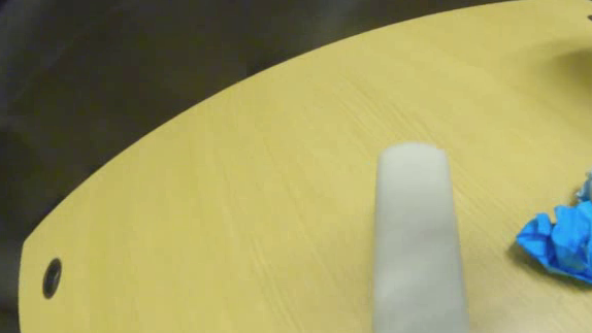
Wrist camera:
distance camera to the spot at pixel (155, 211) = 0.286 m
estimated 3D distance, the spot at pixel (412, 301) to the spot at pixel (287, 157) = 0.183 m
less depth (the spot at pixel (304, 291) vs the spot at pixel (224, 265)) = the spot at pixel (304, 291)
